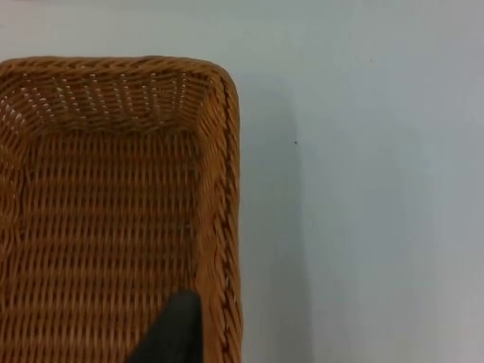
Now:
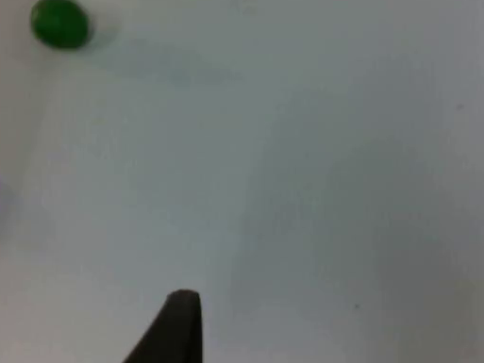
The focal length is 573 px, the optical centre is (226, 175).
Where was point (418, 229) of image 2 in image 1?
[288, 253]
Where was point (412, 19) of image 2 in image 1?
[253, 67]
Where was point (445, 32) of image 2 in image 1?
[283, 74]
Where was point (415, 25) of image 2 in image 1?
[256, 72]
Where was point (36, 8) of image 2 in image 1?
out of view
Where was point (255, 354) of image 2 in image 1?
out of view
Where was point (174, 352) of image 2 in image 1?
on the gripper
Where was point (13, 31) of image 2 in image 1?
out of view
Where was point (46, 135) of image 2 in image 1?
out of view
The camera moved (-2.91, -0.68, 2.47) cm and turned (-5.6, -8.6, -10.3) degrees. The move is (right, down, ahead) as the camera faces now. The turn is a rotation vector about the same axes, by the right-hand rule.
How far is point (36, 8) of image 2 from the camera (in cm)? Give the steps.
Same point in image 1: out of view, so can't triangulate
Estimated depth ≈ 45.3 cm
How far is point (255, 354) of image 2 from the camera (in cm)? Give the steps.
Same point in image 1: out of view, so can't triangulate
Estimated depth ≈ 37.1 cm
